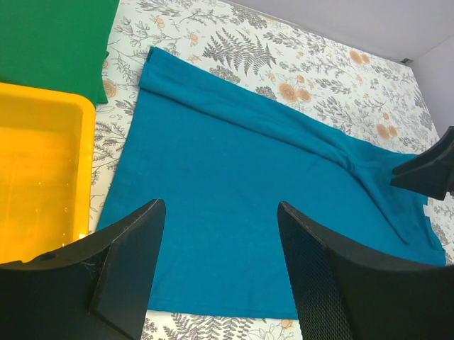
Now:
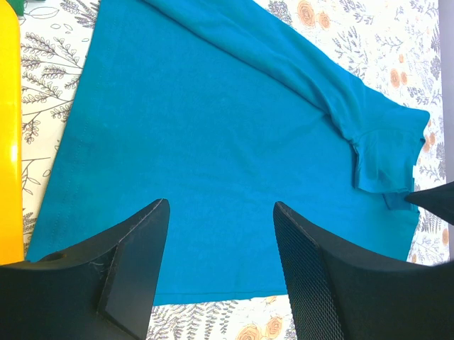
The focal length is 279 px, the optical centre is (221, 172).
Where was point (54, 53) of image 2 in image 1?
[110, 131]
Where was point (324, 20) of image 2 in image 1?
[304, 95]
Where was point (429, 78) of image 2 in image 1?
[421, 129]
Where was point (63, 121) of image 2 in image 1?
[114, 171]
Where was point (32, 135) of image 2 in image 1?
[94, 180]
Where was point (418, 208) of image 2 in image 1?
[445, 248]
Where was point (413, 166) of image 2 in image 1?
[424, 206]
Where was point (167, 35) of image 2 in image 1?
[182, 115]
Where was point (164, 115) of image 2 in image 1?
[181, 166]
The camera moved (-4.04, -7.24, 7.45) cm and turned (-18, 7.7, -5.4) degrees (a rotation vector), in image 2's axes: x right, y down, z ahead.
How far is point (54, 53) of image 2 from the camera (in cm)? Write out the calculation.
Same point in image 1: (110, 131)
Lens distortion: small
With the camera's turn undone = (110, 131) rotated by (18, -7.7, 5.4) degrees = (57, 12)
Disparity in y = 12 - 53 = -41 px
Pixels from centre = 12 - 172 = -160 px
Depth = (focal length * move down - pixels from centre * move ahead) / disparity = (279 * (-7.24) - (-160) * 7.45) / (-41) = (-2019.96 - (-1192)) / (-41) = -827.96 / (-41) = 20.2 cm
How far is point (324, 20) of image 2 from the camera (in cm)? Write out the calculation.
Same point in image 1: (304, 95)
Lens distortion: small
With the camera's turn undone = (304, 95) rotated by (18, -7.7, 5.4) degrees = (285, 1)
Disparity in x = 285 - 324 = -39 px
Pixels from centre = 285 - 221 = 64 px
Depth = (focal length * move right - pixels from centre * move ahead) / disparity = (279 * (-4.04) - 64 * 7.45) / (-39) = (-1127.16 - 476.8) / (-39) = -1603.96 / (-39) = 41.1 cm
